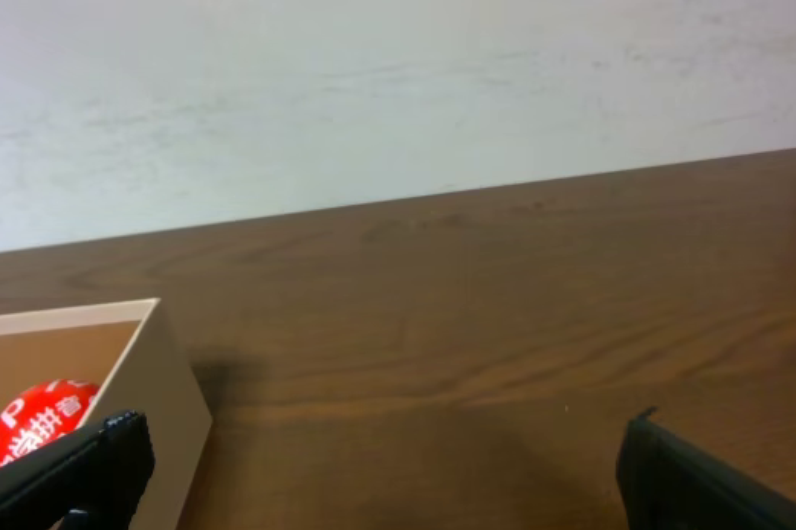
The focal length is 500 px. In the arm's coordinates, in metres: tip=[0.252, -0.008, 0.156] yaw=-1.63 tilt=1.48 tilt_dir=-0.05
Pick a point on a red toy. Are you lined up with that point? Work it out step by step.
Red toy: pixel (40, 417)
Going straight down, the gripper lands: below the picture
Error right in the picture ~ -0.182 m
Error up in the picture ~ 0.109 m
Picture right, in the arm's axes = (cos(yaw), sin(yaw)) = (cos(-1.63), sin(-1.63)) = (-0.059, -0.998)
Picture up, in the arm's axes = (-sin(yaw), cos(yaw)) = (0.998, -0.059)
Move = error right * picture right + error up * picture up = -0.182 * (-0.059, -0.998) + 0.109 * (0.998, -0.059) = (0.120, 0.175) m
Target = tip + move = (0.252, -0.008) + (0.120, 0.175) = (0.372, 0.167) m
Length of the move = sqrt(0.120**2 + 0.175**2) = 0.212 m
Lined up (within 0.02 m)? 0.212 >= 0.02, so no
